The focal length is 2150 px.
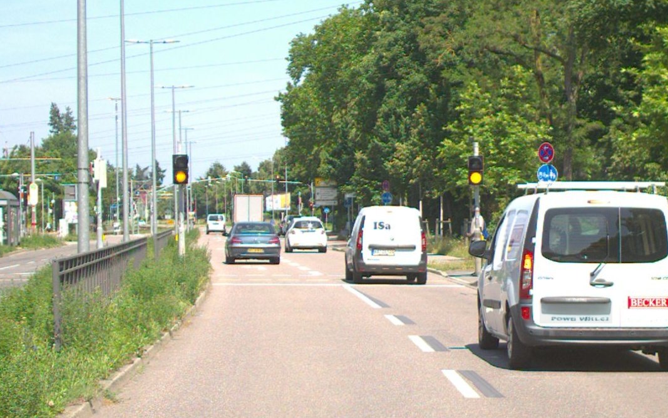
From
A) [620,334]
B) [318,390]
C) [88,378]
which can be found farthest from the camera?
[620,334]

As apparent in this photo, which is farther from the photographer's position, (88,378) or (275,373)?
(275,373)

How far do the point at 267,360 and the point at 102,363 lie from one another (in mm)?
5115

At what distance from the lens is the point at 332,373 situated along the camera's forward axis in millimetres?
20476

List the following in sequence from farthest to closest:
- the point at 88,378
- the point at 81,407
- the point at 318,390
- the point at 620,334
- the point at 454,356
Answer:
the point at 454,356 → the point at 620,334 → the point at 318,390 → the point at 88,378 → the point at 81,407

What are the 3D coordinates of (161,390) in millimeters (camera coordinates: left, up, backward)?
(1468, -1530, -18177)

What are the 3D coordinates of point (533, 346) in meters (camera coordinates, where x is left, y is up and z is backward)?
(-1.93, -1.33, -20.73)

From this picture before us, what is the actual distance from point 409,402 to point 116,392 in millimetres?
2435

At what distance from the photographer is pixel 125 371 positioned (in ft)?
60.3

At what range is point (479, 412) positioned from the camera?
16691 mm

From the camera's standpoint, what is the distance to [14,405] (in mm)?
13458

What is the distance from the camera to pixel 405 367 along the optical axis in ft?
69.9

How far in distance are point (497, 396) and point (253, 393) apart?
81.6 inches

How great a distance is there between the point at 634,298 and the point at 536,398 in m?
2.68

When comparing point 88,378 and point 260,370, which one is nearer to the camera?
point 88,378

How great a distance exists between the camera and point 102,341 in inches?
786

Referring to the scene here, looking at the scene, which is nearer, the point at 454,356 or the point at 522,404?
the point at 522,404

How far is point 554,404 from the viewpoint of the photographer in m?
17.5

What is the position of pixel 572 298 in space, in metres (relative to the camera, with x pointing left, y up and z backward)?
(-2.26, -0.84, -20.30)

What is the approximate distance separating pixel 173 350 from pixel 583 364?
4.38 metres

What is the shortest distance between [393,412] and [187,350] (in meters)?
7.36

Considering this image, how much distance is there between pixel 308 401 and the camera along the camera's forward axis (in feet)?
57.1

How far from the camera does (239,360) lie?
880 inches
